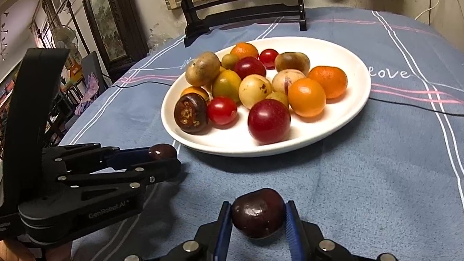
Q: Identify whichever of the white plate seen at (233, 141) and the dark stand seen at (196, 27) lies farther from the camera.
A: the dark stand
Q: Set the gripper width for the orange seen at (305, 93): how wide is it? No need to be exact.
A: 4 cm
